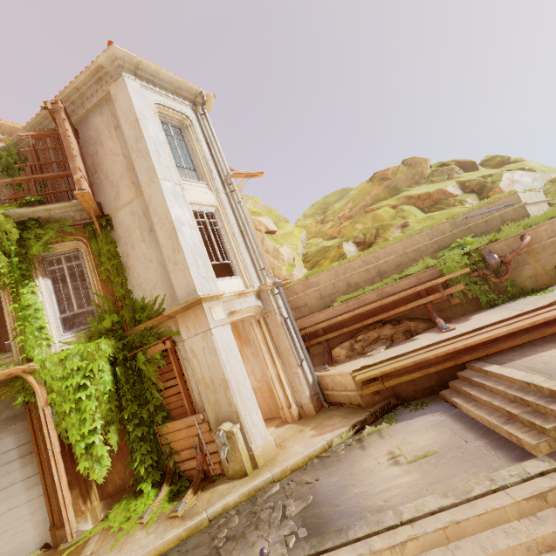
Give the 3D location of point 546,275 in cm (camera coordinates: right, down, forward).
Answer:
(862, -8, 894)

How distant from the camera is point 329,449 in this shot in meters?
6.78

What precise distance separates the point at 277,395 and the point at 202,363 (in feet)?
10.8

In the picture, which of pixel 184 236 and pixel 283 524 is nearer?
pixel 283 524

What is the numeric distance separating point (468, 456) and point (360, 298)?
6.53 meters

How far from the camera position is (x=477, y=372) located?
6.70 m

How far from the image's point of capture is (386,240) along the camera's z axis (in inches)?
601

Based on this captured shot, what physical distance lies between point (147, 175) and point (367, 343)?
9139 millimetres

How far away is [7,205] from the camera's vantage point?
8110 millimetres

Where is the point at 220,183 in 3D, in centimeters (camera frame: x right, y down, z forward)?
(-218, -357, 1060)

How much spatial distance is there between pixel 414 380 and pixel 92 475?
29.1ft

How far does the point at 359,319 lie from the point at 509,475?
271 inches

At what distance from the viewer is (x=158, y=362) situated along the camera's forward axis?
26.6 ft

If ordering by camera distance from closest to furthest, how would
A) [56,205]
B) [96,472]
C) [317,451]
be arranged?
[317,451]
[96,472]
[56,205]

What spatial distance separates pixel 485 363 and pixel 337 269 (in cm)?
639

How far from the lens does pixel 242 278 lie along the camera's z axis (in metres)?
9.79

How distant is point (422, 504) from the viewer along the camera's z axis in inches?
161

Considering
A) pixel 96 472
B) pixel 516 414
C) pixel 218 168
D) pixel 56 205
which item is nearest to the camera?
pixel 516 414

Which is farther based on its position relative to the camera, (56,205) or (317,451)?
(56,205)

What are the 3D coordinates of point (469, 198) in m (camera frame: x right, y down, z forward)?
(12.01, -4.99, 17.54)

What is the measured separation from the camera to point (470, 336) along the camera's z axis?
706 cm

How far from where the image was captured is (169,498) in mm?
7002

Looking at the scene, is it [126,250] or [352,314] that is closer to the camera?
[126,250]
